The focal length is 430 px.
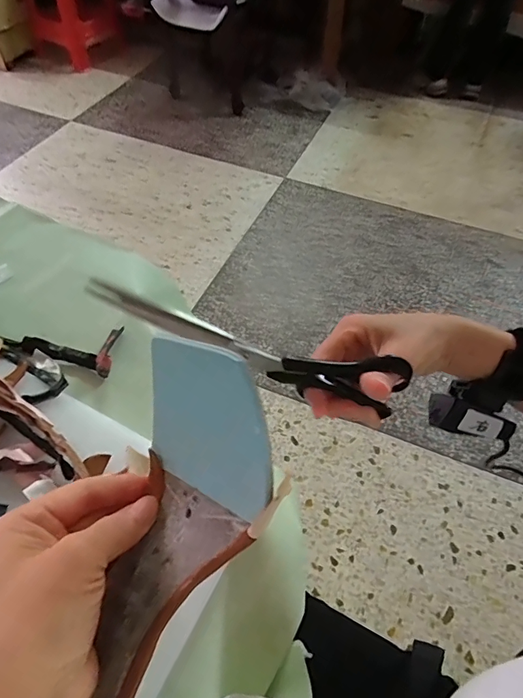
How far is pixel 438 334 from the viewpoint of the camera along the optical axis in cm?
31.0

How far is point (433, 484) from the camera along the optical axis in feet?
3.467

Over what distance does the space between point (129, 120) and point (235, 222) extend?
32.36 inches

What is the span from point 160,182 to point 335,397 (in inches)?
64.81

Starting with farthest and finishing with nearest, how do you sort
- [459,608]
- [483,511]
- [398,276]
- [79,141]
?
1. [79,141]
2. [398,276]
3. [483,511]
4. [459,608]

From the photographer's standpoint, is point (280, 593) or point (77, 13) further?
point (77, 13)

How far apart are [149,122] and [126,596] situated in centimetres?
211.3

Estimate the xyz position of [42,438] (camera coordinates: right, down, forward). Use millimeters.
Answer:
(-166, 68, 330)

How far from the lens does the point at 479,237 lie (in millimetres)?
1597

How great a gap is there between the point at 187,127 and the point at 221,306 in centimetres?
104.6

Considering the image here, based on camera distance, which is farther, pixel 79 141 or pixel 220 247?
pixel 79 141

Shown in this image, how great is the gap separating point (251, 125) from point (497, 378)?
77.19 inches

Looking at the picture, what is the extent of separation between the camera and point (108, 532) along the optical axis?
203mm

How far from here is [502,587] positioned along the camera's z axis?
925 mm

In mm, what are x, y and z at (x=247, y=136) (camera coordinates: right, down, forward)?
(-63, -942, 1938)

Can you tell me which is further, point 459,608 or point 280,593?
point 459,608

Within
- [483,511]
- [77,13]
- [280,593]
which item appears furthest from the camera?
[77,13]

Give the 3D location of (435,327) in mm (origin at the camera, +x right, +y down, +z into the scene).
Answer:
(127, -16, 316)

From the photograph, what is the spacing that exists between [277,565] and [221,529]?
0.273m

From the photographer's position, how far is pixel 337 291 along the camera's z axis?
1.415 meters

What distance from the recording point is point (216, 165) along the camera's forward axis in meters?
1.814

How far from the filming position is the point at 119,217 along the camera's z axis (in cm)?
159.8

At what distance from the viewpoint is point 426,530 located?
99.0 centimetres
